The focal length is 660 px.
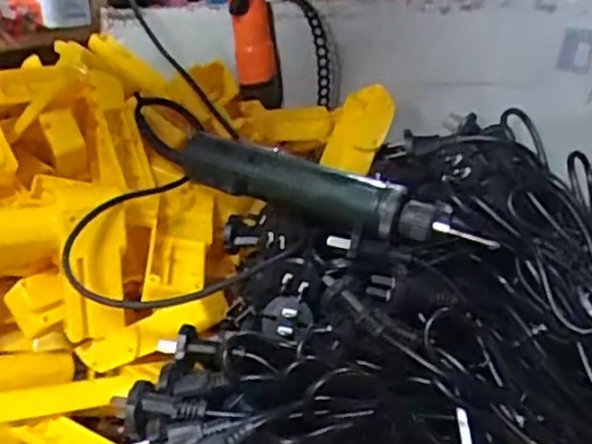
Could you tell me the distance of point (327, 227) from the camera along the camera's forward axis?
55.0 cm

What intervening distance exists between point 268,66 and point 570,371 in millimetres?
596

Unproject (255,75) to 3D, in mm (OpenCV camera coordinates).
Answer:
(-59, -214, 962)

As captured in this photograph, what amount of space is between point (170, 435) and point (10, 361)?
0.750 ft

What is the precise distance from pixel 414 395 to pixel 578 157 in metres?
0.309

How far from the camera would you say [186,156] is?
0.586 m

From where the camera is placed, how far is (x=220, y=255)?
23.18 inches

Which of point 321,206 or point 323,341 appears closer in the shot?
point 323,341

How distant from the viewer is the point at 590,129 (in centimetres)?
72.0

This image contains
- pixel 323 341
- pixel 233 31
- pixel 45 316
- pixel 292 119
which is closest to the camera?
pixel 323 341

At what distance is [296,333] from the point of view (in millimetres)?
456

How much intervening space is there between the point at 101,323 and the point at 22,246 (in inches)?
3.34

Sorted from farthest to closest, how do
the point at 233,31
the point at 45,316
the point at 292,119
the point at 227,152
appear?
the point at 233,31, the point at 292,119, the point at 227,152, the point at 45,316

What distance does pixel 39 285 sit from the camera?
20.81 inches

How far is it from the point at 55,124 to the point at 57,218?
15.3 cm

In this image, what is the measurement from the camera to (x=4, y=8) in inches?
30.36

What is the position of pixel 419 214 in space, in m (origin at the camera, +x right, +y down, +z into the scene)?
(0.093, -0.006, 0.500)

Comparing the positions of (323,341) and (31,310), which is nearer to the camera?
(323,341)

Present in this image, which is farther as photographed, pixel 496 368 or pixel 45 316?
pixel 45 316

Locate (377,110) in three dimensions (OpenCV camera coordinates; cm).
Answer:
(8.1, -11.1, 65.9)

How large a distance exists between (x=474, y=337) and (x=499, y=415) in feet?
0.194

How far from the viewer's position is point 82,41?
794mm

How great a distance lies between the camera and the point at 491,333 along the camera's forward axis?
1.534 feet
